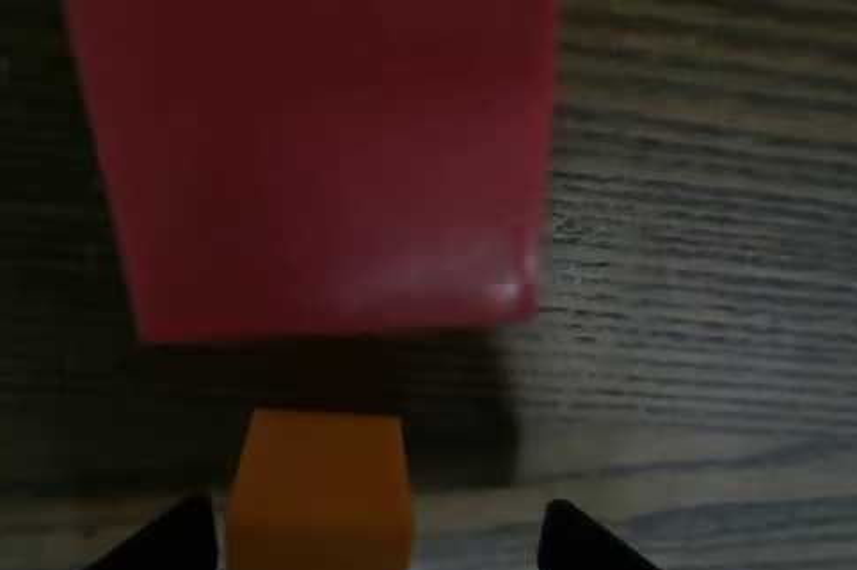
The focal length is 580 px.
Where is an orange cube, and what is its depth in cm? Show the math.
Pixel: (317, 515)
Endpoints: (226, 524), (413, 524)
Apparent size = 413 − 226 = 187 px
Real size ≈ 2.5 cm
Distance from the camera = focal length × real size / apparent size = 580 × 2.5 / 187 = 7.8 cm
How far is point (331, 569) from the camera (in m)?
0.080
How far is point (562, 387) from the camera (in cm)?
10.1
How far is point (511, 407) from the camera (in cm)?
10.2
